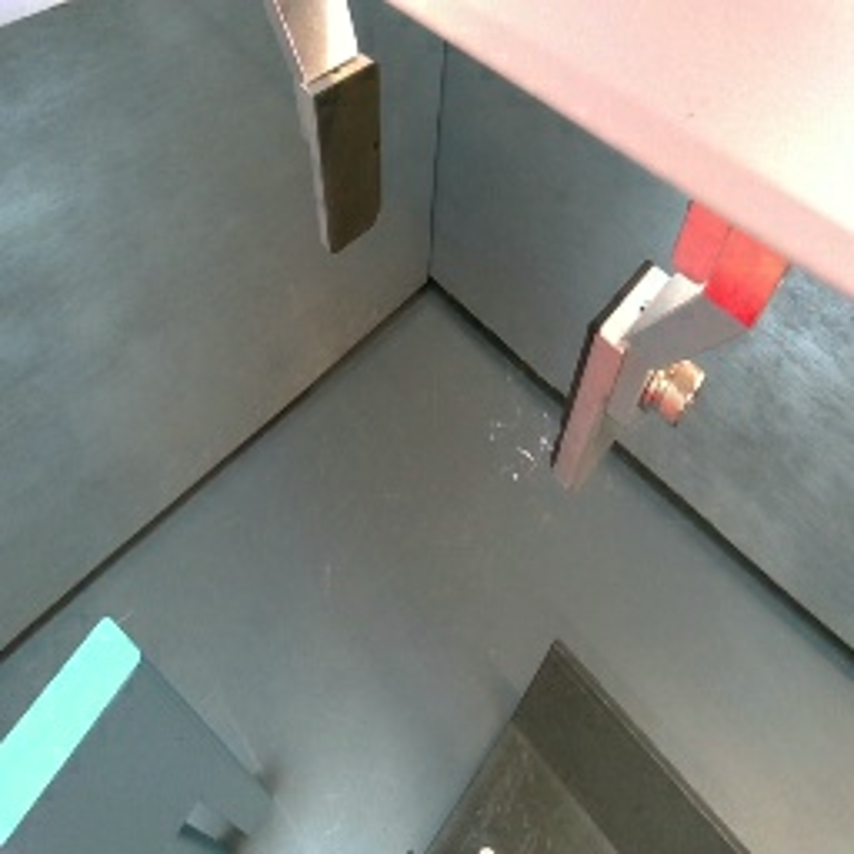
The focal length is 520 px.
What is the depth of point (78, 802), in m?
0.128
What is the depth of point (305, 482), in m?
0.336
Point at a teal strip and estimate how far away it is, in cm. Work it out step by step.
Location: (68, 728)
Opposite edges: (28, 711), (74, 745)
Span in the image = √((74 − 28)² + (745 − 711)²) = 57 px
Real span ≈ 1.4 cm
Depth = focal length × real span / span in the image = 520 × 1.4 / 57 = 12.8 cm
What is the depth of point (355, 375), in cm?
37.7
